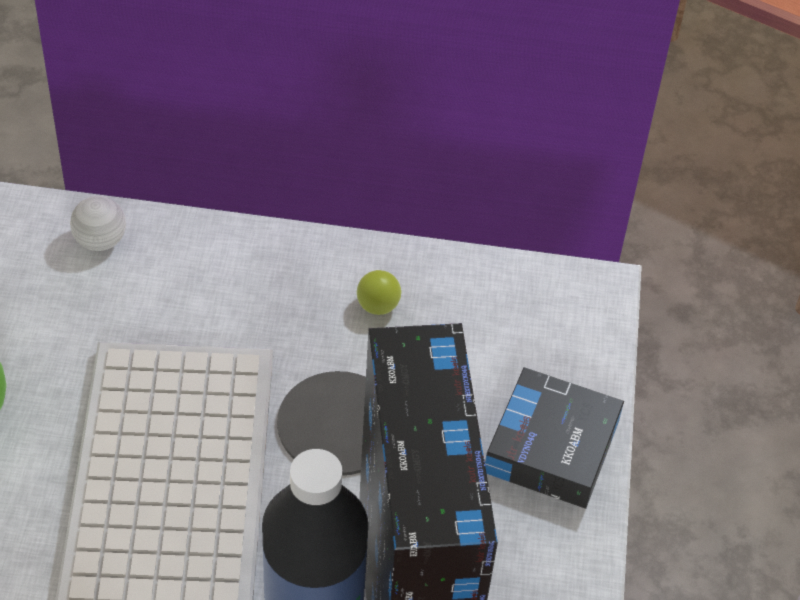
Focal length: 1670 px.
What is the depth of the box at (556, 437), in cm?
119.9
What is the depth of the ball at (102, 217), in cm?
126.8
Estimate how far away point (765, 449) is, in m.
2.061
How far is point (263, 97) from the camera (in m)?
1.563
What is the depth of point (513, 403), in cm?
120.6
